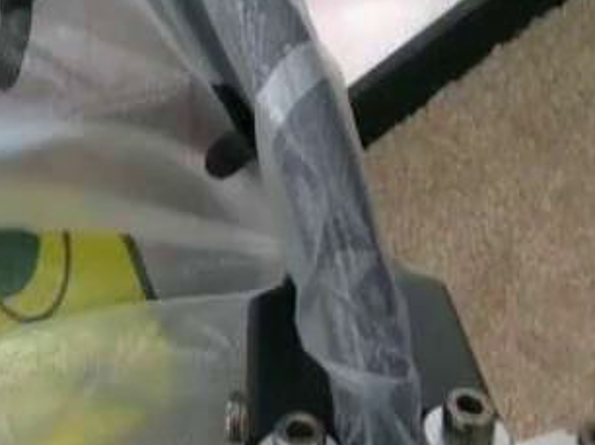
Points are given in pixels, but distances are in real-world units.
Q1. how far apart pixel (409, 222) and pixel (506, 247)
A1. approx 7.4 cm

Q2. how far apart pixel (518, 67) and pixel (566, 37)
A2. approx 3.7 cm

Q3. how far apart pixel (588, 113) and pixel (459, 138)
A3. approx 8.9 cm

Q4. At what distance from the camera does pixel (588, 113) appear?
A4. 45.9 cm, roughly.

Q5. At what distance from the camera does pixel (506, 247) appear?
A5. Somewhere near 44.4 cm.

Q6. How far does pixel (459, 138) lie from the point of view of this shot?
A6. 49.4 cm or so.

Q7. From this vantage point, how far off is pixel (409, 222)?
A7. The depth is 48.5 cm.

